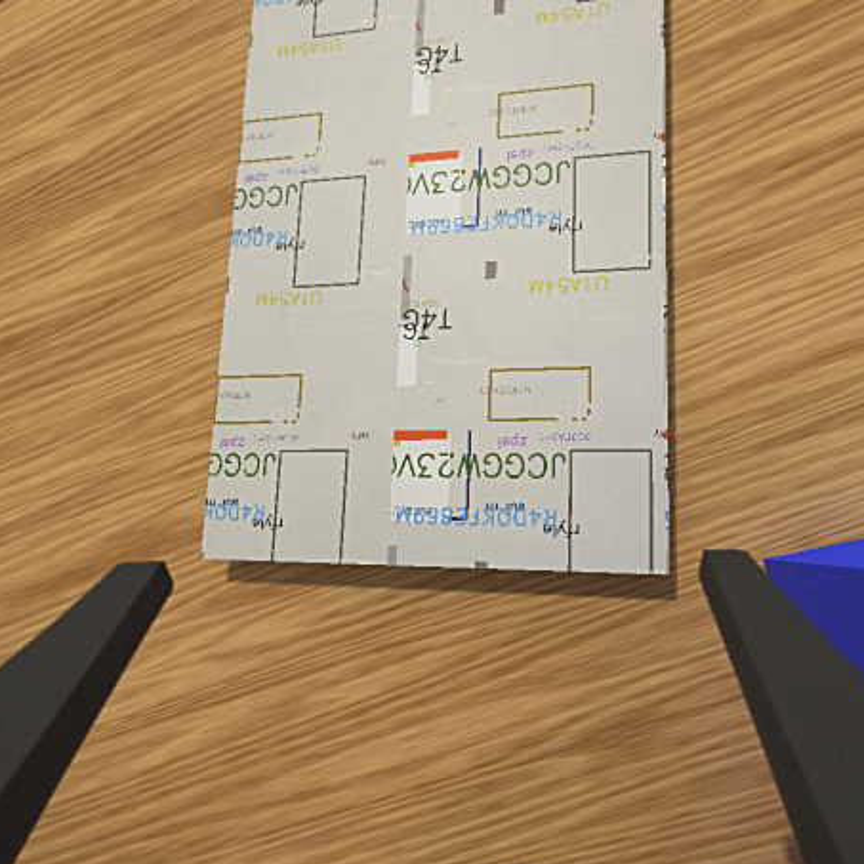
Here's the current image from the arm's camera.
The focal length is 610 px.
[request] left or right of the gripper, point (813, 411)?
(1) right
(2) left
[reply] 1
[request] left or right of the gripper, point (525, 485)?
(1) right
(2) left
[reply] 1
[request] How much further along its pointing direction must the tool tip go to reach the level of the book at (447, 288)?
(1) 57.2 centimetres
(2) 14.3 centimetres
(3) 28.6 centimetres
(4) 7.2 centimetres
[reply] 2
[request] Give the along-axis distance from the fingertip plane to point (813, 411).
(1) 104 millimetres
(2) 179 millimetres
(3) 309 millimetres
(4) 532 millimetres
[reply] 1
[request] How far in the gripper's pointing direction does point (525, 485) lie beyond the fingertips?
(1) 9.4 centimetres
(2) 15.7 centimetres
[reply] 1
